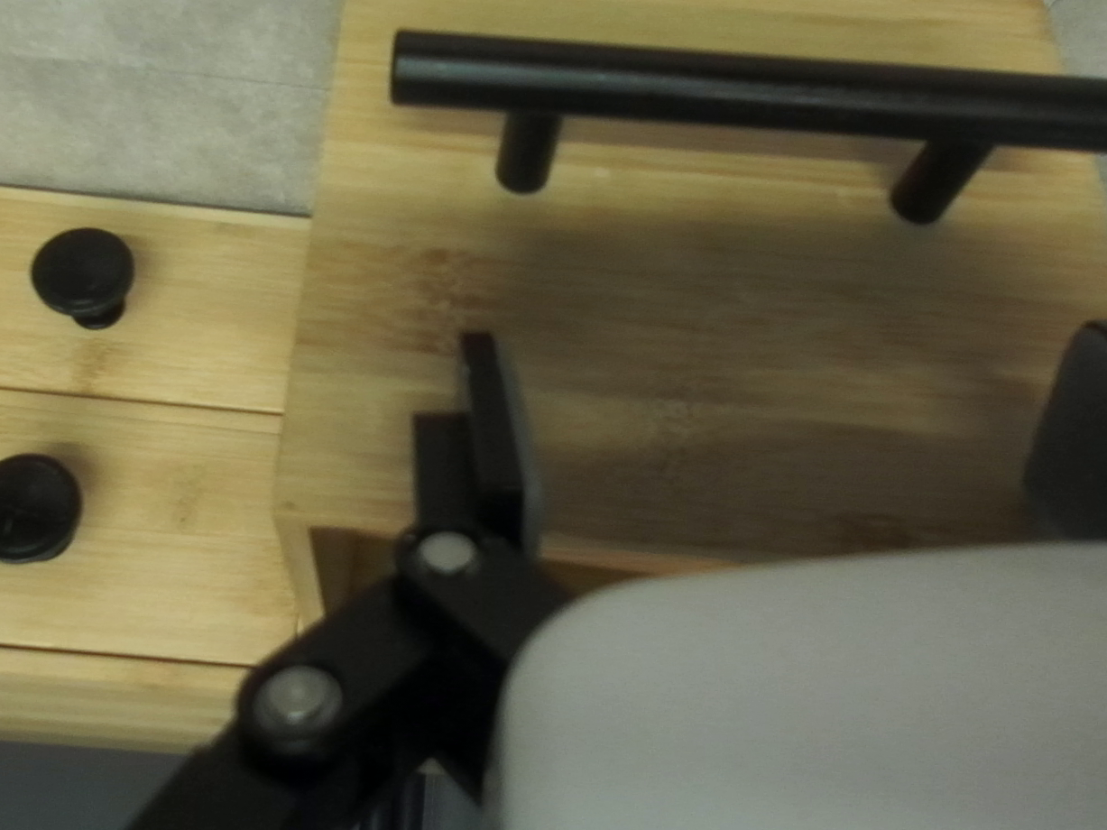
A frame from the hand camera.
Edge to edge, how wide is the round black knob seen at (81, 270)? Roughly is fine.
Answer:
3 centimeters
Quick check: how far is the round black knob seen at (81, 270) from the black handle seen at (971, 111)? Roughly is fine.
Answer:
24 centimeters
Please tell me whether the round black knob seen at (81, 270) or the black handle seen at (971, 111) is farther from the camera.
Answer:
the round black knob
